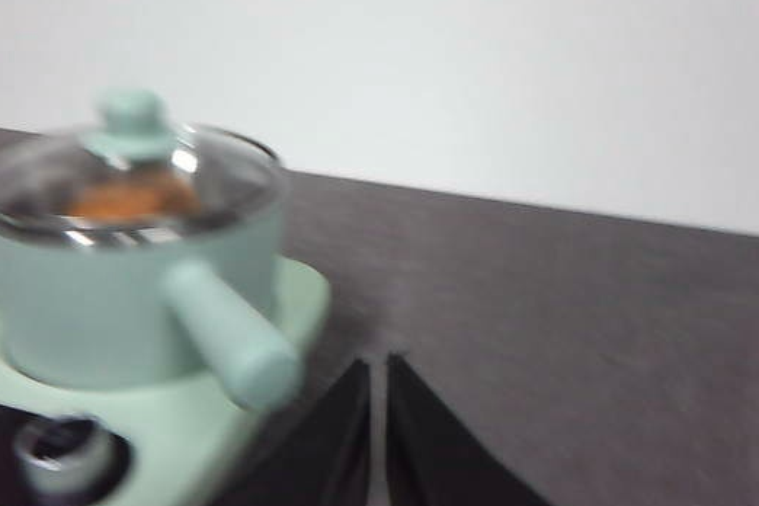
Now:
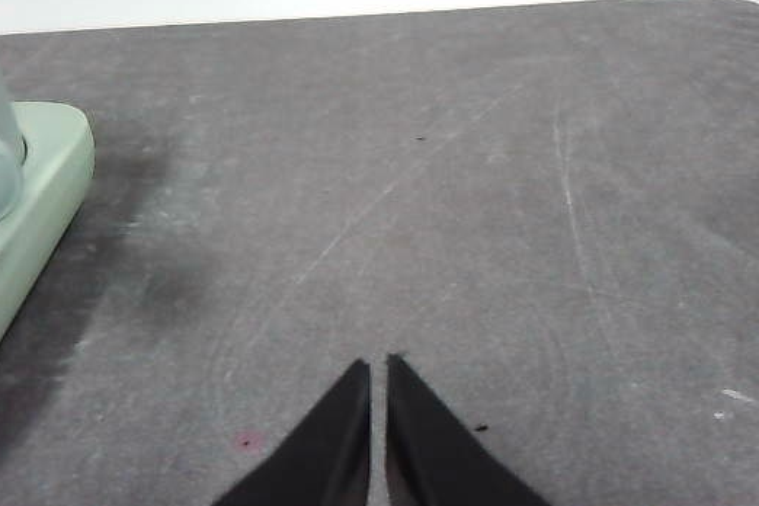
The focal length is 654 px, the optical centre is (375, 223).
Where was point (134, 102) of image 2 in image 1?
[355, 257]
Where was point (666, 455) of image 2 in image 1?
out of view
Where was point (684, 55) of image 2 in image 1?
out of view
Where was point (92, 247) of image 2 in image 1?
[301, 398]
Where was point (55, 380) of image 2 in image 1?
out of view
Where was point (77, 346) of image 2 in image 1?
hidden
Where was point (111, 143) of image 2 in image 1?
[330, 294]
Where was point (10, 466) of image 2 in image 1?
out of view
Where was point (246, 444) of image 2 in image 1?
out of view
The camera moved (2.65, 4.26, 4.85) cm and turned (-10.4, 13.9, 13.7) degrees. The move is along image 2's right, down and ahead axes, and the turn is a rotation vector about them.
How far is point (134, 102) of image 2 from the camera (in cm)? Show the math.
Same point in image 1: (355, 257)
Lens distortion: small
Corrected for the turn = (355, 257) rotated by (10.4, -13.9, -13.7) degrees = (187, 161)
Shift in y = 161 - 102 = 59 px
Pixels from centre = 161 - 223 = -62 px
Depth = (focal length × move down - pixels from centre × move ahead) / shift = (654 × 4.26 - (-62) × 4.85) / 59 = (2786.04 - (-300.7)) / 59 = 3086.74 / 59 = 52.3 cm
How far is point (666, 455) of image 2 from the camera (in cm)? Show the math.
Same point in image 1: out of view, so can't triangulate
Estimated depth ≈ 23.9 cm
